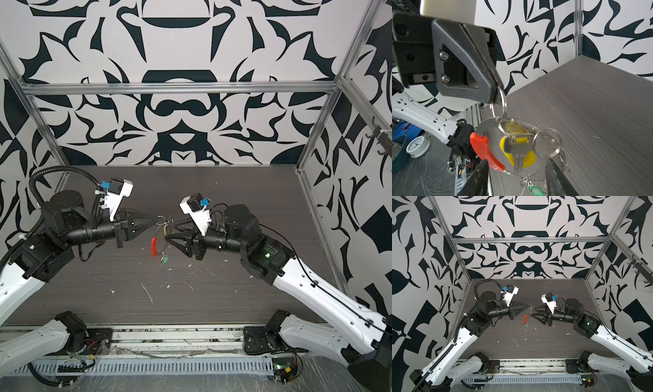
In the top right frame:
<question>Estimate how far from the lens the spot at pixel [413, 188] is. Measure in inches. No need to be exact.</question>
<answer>18 in</answer>
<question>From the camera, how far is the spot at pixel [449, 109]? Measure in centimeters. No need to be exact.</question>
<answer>71 cm</answer>
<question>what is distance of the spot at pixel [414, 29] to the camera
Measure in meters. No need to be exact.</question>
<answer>0.09 m</answer>
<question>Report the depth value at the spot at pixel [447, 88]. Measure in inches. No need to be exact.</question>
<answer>5 in</answer>
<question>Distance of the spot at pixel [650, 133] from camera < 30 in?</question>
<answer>yes</answer>
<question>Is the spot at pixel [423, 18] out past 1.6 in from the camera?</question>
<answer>yes</answer>
